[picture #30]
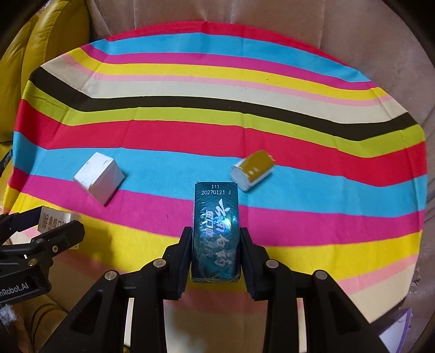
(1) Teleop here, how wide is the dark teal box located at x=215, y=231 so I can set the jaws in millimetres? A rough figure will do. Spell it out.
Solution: Twenty-nine millimetres
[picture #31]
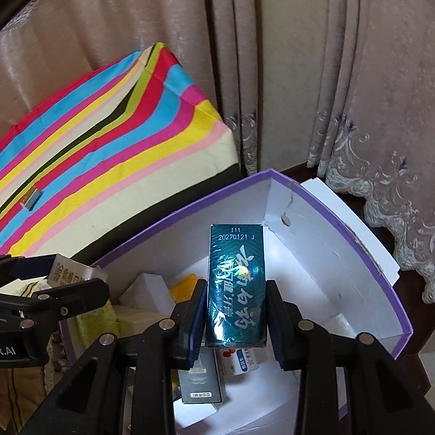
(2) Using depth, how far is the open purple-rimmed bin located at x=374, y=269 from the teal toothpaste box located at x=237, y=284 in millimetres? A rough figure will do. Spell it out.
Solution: One hundred forty-eight millimetres
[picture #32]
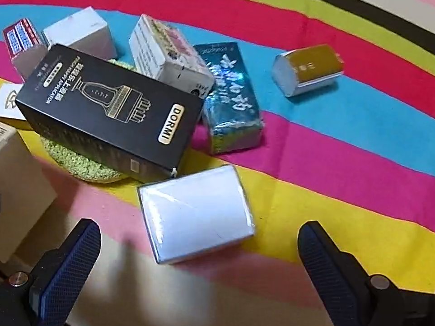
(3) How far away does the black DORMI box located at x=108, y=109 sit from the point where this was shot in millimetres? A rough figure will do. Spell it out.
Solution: One hundred twelve millimetres
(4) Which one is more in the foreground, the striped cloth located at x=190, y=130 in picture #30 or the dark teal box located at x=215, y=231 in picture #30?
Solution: The dark teal box
